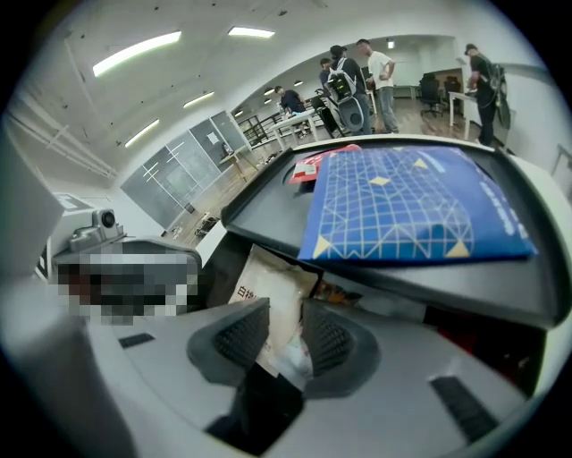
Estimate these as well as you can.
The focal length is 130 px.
Q1. Who's farther from the camera here, pixel (x=224, y=189) or pixel (x=196, y=290)?
A1. Pixel (x=224, y=189).

Q2. Which lies at the greater depth: pixel (x=180, y=131) or pixel (x=248, y=311)?
A2. Pixel (x=180, y=131).

Q3. Tell me how far into the scene pixel (x=281, y=197) sits, measured from the camera.
A3. 111 millimetres.

